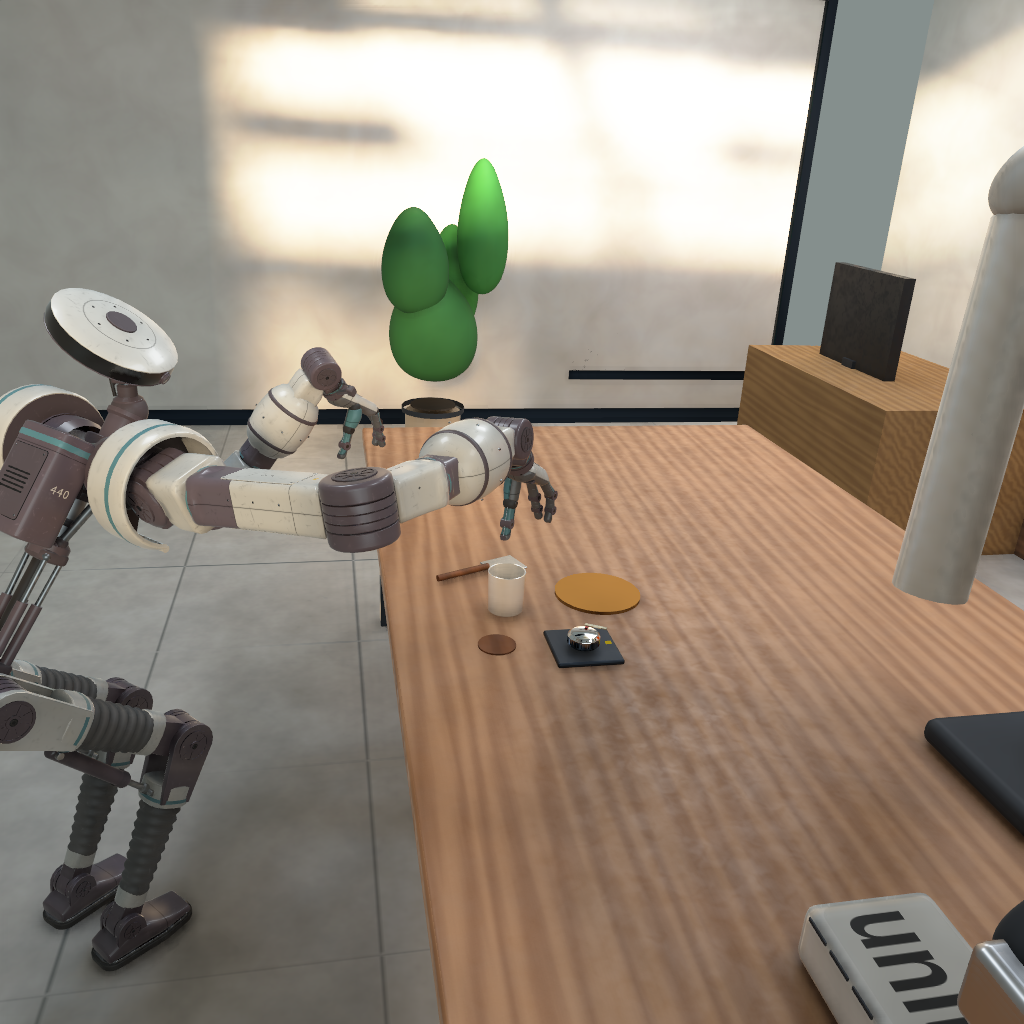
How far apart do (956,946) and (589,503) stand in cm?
169.1

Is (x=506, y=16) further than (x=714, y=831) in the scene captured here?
Yes

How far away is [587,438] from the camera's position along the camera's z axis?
10.707 feet

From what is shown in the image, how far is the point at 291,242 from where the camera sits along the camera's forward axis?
5350mm

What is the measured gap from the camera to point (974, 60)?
5316 millimetres

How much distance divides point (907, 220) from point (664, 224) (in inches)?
65.64

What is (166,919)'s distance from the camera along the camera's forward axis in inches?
80.16

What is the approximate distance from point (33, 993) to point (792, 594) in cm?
188.6

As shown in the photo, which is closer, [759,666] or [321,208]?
[759,666]

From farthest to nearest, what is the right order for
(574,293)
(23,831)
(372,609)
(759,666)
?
(574,293) > (372,609) > (23,831) > (759,666)

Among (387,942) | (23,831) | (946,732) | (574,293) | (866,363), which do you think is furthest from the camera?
(574,293)

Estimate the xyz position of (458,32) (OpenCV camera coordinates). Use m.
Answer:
(-0.303, -2.715, 5.101)

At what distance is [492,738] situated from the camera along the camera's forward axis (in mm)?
1574

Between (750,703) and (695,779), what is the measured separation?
0.277 metres

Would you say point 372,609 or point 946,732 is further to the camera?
point 372,609

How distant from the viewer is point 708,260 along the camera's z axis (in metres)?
5.878

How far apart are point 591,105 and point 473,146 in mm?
751

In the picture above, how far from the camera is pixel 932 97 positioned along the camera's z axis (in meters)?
5.690

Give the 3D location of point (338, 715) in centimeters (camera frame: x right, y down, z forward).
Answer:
(-55.2, 64.7, 286.7)

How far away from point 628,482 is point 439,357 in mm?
2293

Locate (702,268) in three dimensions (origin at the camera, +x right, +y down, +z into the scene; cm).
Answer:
(124.6, -159.2, 589.1)

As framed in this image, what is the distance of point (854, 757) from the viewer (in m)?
1.575

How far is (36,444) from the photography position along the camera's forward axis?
5.388ft
